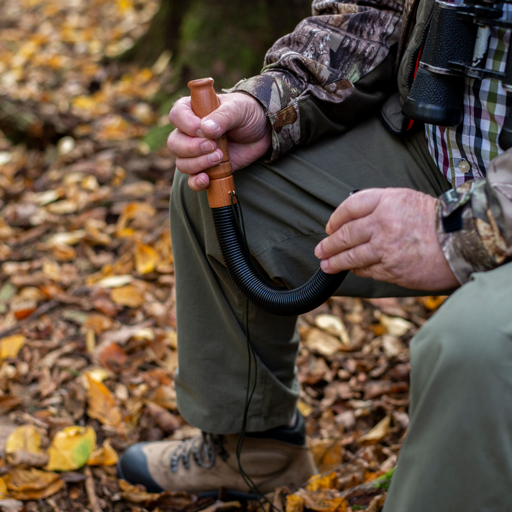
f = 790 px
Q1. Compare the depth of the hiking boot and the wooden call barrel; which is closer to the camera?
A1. The wooden call barrel.

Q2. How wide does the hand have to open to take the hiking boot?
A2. 0.088 metres.

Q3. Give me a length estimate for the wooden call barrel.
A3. 0.155 metres.

